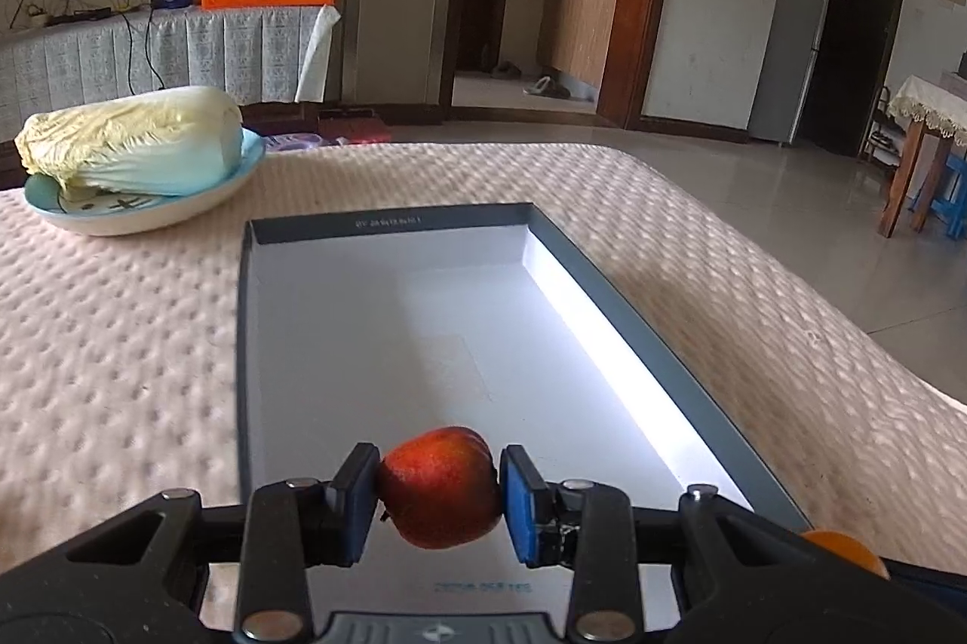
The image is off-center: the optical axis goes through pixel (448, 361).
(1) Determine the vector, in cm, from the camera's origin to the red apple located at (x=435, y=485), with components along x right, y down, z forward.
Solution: -0.1, 3.8, 13.0
